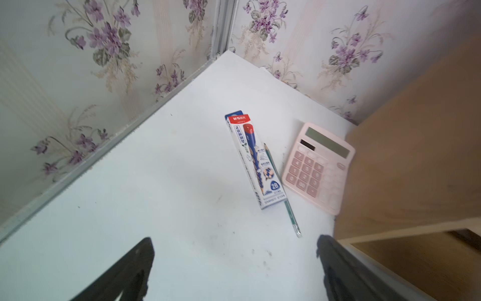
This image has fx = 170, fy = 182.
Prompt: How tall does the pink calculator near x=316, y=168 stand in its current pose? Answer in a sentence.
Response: It stands 3.7 cm high.

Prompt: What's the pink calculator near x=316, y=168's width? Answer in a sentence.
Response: It measures about 11.9 cm.

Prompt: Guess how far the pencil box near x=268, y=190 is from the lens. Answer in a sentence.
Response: I'd say 29.0 cm.

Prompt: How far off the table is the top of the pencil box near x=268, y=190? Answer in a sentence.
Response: It reaches 1.5 cm.

